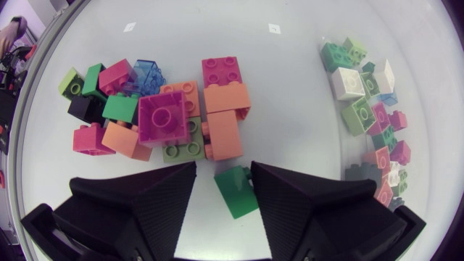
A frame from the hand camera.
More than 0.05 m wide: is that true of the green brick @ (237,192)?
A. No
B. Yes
A
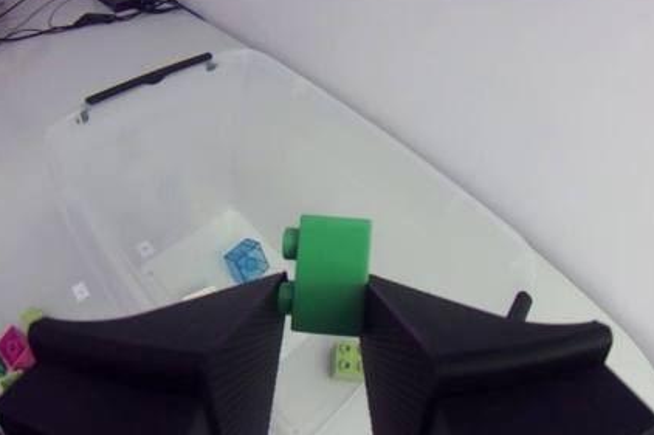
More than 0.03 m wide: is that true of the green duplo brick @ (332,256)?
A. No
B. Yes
A
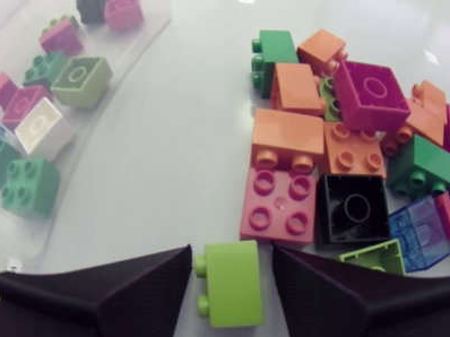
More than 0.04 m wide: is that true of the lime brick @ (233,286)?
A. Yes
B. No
B
